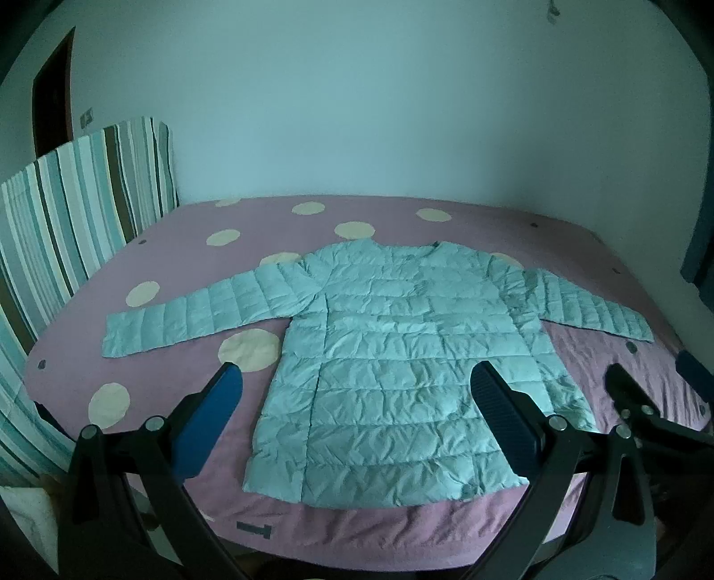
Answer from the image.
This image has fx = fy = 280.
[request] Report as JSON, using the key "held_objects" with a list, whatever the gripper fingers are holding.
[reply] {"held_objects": []}
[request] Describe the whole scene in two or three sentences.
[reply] A light teal quilted jacket lies on a bed covered with a pinkish-purple sheet with pale spots. Striped fabric is at the left, and a plain pale wall rises behind the bed. Dark gripper parts with blue pads show along the lower edge of the view.
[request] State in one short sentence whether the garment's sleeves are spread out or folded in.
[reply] The sleeves are spread out to the sides.
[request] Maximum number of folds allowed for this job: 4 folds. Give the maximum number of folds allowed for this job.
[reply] 4 folds
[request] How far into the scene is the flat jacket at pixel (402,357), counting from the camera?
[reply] approx. 28 cm
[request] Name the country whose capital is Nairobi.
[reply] Kenya
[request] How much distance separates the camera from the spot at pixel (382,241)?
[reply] approx. 68 cm
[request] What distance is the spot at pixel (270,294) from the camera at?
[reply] approx. 39 cm
